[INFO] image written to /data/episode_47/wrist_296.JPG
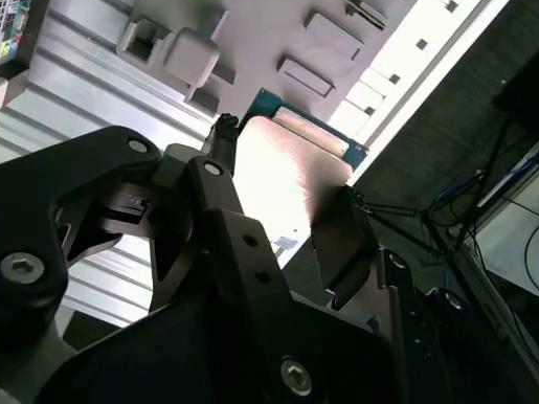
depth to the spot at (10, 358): 0.058 metres
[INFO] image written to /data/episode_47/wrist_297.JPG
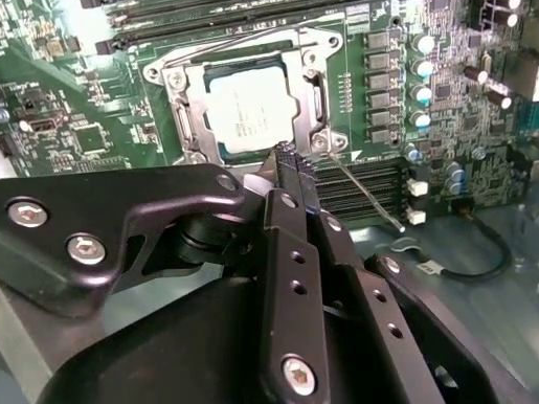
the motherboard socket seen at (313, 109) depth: 0.220 metres
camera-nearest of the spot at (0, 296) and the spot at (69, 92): The spot at (0, 296)
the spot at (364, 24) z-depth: 0.207 metres
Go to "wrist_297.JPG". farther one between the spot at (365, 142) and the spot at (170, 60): The spot at (365, 142)
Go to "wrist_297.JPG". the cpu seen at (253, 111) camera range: 0.218 metres
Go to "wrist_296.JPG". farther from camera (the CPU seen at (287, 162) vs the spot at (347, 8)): The spot at (347, 8)
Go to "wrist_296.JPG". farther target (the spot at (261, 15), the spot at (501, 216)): The spot at (501, 216)
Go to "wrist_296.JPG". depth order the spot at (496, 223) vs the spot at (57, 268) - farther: The spot at (496, 223)
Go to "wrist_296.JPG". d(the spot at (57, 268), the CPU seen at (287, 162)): 0.091 metres
